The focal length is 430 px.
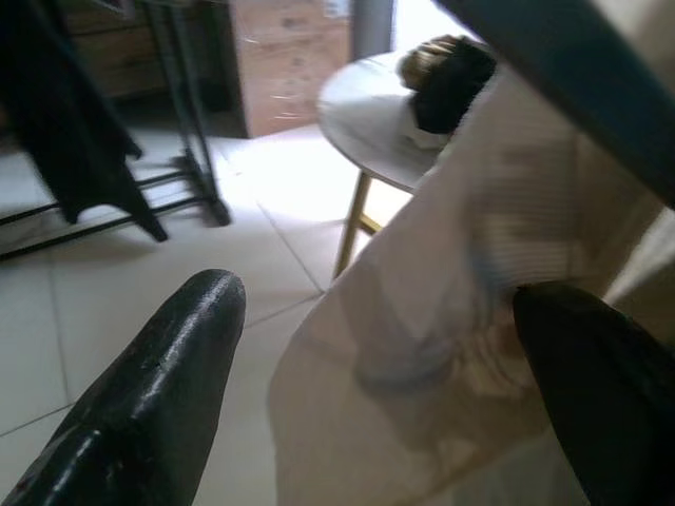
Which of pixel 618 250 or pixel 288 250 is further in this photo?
pixel 288 250

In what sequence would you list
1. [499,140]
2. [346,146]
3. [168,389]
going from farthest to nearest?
1. [346,146]
2. [499,140]
3. [168,389]

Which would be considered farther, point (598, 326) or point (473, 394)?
point (473, 394)

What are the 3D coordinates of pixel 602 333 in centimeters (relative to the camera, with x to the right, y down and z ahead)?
(4.5, 1.4, 7.1)

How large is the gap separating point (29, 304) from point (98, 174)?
31.7 cm

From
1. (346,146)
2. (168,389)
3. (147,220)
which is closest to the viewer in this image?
(168,389)

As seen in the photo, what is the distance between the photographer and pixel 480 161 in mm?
91

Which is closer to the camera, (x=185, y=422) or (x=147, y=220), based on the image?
(x=185, y=422)

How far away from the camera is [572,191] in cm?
8.7

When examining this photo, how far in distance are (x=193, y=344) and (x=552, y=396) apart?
70 millimetres

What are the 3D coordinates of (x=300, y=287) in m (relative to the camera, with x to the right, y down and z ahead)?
(-0.083, 0.078, 0.935)

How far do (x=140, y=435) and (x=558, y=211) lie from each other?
88 mm

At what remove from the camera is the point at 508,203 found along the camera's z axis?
0.298ft

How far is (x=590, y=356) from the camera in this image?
7.2cm

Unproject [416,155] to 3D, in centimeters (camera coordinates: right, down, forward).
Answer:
(11.9, -14.6, 63.9)

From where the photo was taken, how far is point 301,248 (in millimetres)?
1012

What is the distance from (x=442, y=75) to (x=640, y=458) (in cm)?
62.7

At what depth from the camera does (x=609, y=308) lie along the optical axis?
77mm

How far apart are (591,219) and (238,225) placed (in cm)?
101.6

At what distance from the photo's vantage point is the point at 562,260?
0.298ft

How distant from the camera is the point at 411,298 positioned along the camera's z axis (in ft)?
0.35

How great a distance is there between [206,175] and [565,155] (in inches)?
40.60

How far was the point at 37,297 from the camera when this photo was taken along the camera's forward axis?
0.89 m
